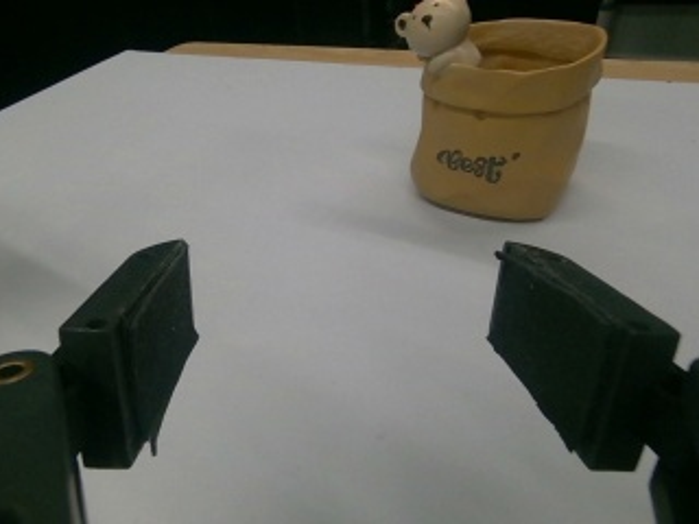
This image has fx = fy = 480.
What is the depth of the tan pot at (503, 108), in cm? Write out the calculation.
Actual span ≈ 7.1 cm
Opposite edges: (425, 100), (584, 129)
Apparent span = sqrt((584 - 425)^2 + (129 - 100)^2) = 162 px
Distance from the camera = focal length * actual span / apparent span = 480 * 7.1 / 162 = 21.0 cm
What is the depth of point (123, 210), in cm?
31.4
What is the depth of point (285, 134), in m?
0.362
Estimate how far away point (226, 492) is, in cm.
16.0
